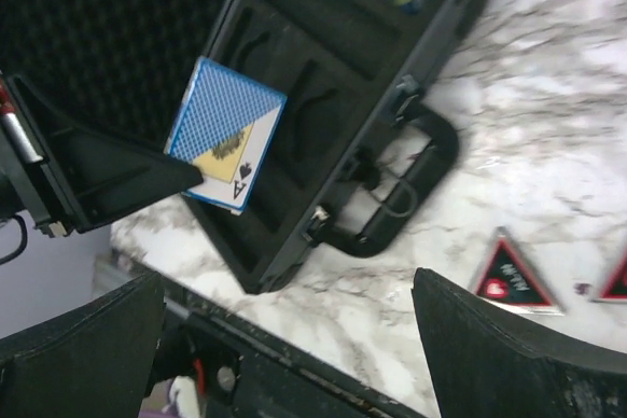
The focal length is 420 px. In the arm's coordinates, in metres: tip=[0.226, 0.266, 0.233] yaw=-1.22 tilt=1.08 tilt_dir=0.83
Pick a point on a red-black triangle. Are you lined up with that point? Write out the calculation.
Red-black triangle: at (509, 280)
Going straight down, the gripper lands at: (488, 254)
Error right in the picture ≈ 0.014 m
Error up in the picture ≈ -0.019 m
Picture right, in the arm's axes = (cos(yaw), sin(yaw)) = (cos(-1.22), sin(-1.22)) = (0.344, -0.939)
Picture up, in the arm's axes = (-sin(yaw), cos(yaw)) = (0.939, 0.344)
Move = error right × picture right + error up × picture up = 0.014 × (0.344, -0.939) + (-0.019) × (0.939, 0.344) = (-0.013, -0.020) m
Goal = tip + move = (0.226, 0.266) + (-0.013, -0.020) = (0.213, 0.246) m
Distance to move = √((-0.013)² + (-0.020)²) = 0.024 m
Lined up (within 0.02 m)? 0.024 ≥ 0.02, so no
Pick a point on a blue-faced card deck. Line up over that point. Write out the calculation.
Blue-faced card deck: at (228, 115)
Going straight down, the gripper lands at: (488, 254)
Error right in the picture ≈ -0.125 m
Error up in the picture ≈ 0.099 m
Picture right, in the arm's axes = (cos(yaw), sin(yaw)) = (cos(-1.22), sin(-1.22)) = (0.344, -0.939)
Picture up, in the arm's axes = (-sin(yaw), cos(yaw)) = (0.939, 0.344)
Move = error right × picture right + error up × picture up = -0.125 × (0.344, -0.939) + 0.099 × (0.939, 0.344) = (0.050, 0.151) m
Goal = tip + move = (0.226, 0.266) + (0.050, 0.151) = (0.276, 0.417) m
Distance to move = √(0.050² + 0.151²) = 0.159 m
Already lined up (within 0.02 m)? 0.159 ≥ 0.02, so no
